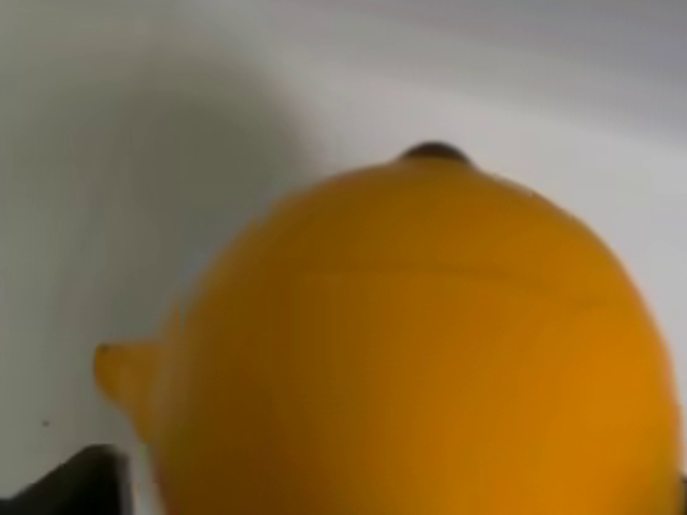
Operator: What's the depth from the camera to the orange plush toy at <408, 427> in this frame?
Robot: It's 0.072 m away.
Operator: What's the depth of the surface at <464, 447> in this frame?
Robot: It's 0.071 m away.
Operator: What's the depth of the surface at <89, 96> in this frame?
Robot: It's 0.217 m away.
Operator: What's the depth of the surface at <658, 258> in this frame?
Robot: It's 0.207 m away.
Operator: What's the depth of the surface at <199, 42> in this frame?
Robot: It's 0.224 m away.
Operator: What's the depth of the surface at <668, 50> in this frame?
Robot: It's 0.227 m away.
